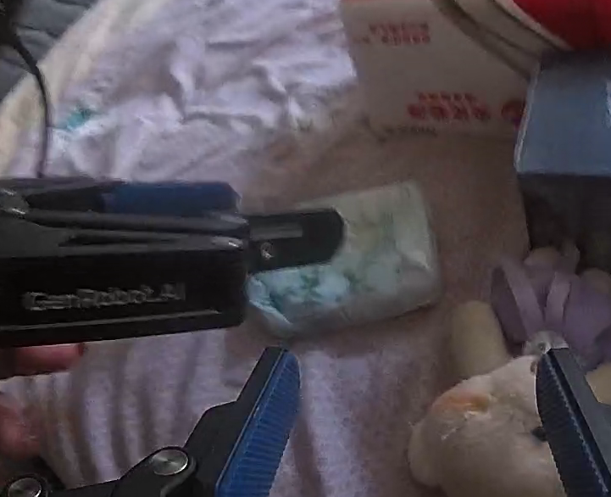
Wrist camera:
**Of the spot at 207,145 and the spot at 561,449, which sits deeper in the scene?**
spot at 207,145

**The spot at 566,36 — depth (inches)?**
7.2

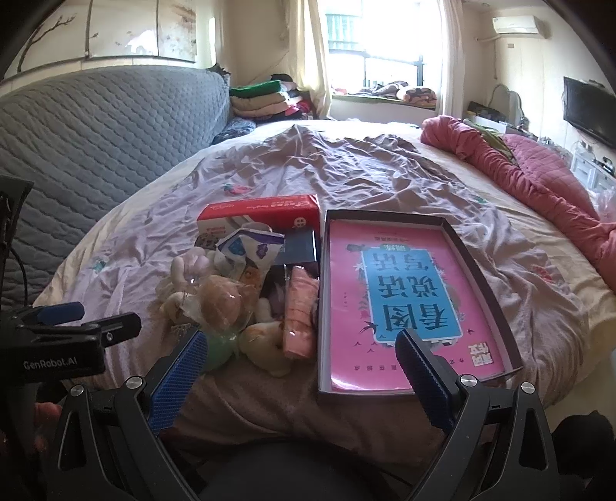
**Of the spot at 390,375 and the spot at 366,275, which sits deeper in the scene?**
spot at 366,275

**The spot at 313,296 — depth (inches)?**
9.6

